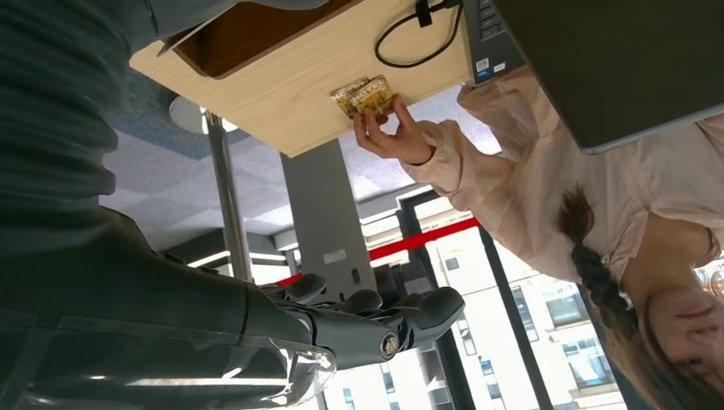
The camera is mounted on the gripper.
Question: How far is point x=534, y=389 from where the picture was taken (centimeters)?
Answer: About 299.2 cm.

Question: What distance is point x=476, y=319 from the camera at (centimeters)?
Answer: Approximately 325.6 cm.

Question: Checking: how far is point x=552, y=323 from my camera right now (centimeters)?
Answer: Depth: 305.4 cm.

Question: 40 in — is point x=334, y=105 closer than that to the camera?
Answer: Yes.

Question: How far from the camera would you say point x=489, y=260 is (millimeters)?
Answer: Somewhere near 3323 mm.

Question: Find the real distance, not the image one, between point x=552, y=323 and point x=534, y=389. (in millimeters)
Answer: Somewhere around 561 mm.

